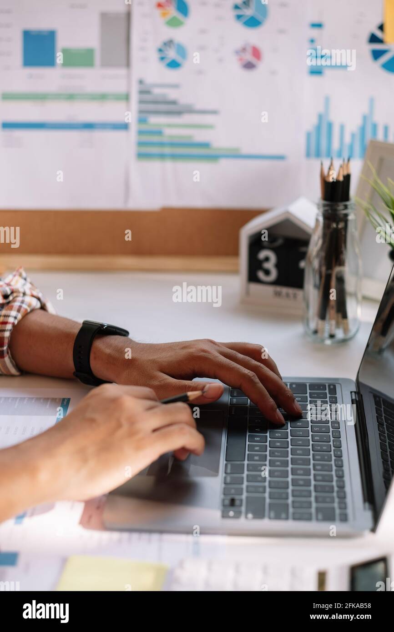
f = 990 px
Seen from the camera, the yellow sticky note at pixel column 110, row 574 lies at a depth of 69 cm.
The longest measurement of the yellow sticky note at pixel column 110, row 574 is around 7 cm.
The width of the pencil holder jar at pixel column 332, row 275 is 6 cm.
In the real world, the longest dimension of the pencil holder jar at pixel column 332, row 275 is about 14 cm.
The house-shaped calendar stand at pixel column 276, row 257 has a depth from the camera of 110 cm.
